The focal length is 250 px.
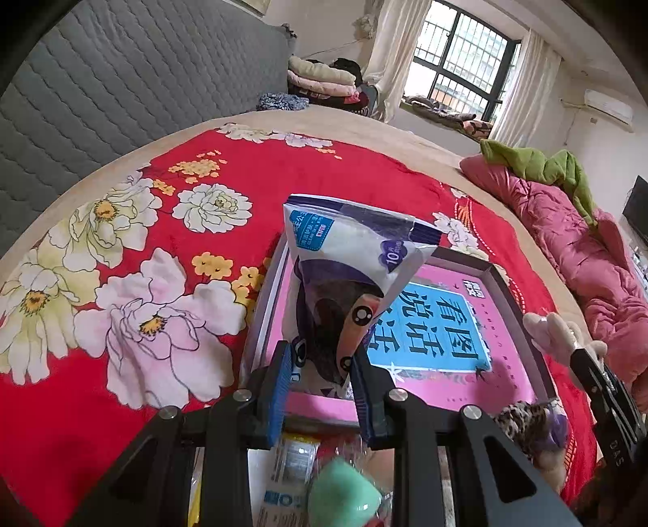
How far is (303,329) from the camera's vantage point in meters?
0.117

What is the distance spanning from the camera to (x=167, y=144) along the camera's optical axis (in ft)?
1.437

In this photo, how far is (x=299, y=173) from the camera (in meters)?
0.413

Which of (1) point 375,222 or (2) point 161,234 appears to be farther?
(2) point 161,234

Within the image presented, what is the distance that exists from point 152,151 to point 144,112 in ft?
0.463

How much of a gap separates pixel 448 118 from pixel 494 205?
2232mm

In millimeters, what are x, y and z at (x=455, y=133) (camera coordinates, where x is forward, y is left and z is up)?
(2167, -1533, 1715)

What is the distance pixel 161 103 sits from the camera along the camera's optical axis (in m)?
0.423

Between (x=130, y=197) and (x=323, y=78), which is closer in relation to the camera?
(x=130, y=197)

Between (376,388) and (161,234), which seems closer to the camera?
(376,388)

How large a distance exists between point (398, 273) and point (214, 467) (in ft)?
0.311

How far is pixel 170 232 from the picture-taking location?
23.5 cm

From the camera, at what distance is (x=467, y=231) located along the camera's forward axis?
0.433 m

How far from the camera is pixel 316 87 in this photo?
133.4 cm

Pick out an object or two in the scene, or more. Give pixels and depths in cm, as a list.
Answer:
- shallow box [259, 308]: 17.6 cm

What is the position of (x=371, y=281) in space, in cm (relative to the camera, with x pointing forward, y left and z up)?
(10.1, -2.1, 0.1)

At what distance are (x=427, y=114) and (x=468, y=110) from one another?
3.697ft

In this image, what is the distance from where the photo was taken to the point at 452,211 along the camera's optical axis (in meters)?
0.472
